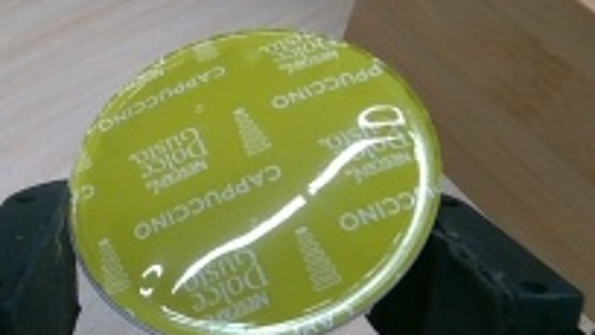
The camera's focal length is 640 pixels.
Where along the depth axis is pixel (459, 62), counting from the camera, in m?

0.203 m

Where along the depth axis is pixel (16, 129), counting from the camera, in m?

0.208 m

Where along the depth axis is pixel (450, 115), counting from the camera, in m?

0.214 m

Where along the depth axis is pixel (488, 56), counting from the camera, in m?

0.194 m

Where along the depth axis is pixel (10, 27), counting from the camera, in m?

0.236 m

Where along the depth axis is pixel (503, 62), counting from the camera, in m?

0.190 m

